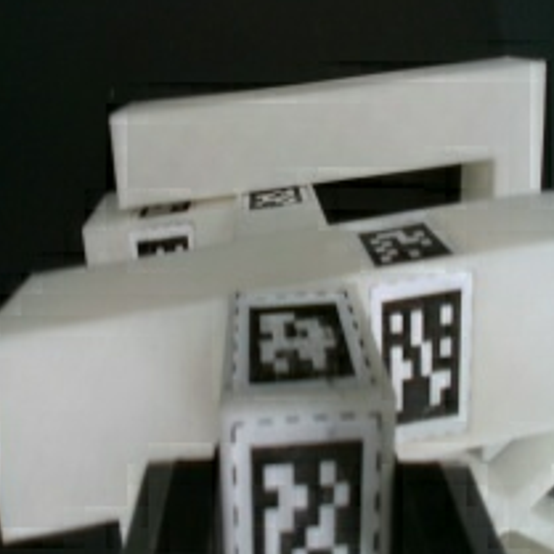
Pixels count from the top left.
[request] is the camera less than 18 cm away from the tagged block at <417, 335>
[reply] Yes.
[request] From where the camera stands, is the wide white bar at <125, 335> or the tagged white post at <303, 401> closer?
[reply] The tagged white post.
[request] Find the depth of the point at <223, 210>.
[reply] Around 17.2 cm.
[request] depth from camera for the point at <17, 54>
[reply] Around 18.2 cm.
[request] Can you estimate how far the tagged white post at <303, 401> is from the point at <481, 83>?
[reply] Around 13.1 cm.
